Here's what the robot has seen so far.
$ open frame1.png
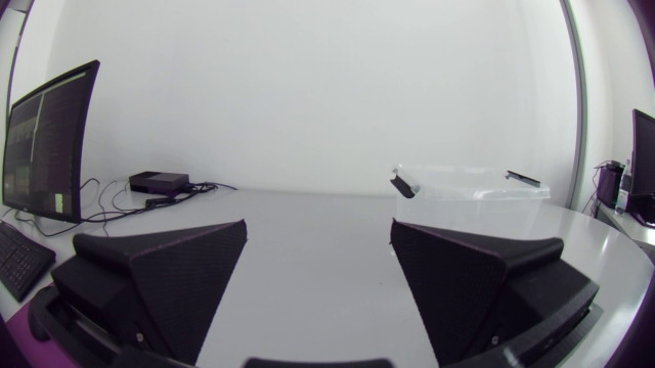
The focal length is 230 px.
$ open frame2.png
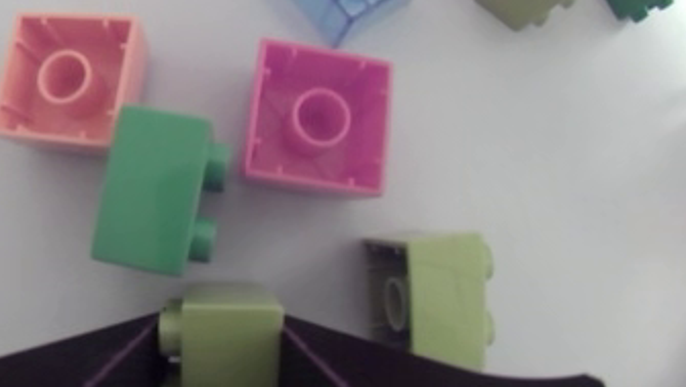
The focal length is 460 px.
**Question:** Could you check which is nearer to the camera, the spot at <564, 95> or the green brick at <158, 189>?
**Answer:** the green brick at <158, 189>

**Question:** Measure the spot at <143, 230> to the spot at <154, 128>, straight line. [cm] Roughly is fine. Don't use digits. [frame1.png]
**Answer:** fifty-five centimetres

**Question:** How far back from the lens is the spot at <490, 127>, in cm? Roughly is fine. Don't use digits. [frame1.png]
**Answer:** seventy-three centimetres

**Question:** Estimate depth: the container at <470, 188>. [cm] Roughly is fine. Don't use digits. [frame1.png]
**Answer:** twenty-six centimetres

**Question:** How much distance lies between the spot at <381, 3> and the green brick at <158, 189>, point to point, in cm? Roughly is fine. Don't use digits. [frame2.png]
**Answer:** seven centimetres

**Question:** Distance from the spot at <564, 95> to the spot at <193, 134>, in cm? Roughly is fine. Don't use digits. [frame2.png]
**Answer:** thirteen centimetres

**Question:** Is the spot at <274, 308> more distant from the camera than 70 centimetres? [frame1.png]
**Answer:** no

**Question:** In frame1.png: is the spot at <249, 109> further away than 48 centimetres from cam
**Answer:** yes

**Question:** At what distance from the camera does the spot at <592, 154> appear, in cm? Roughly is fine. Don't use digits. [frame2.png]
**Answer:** fifteen centimetres

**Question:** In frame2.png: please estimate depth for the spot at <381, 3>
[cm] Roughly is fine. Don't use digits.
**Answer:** eleven centimetres

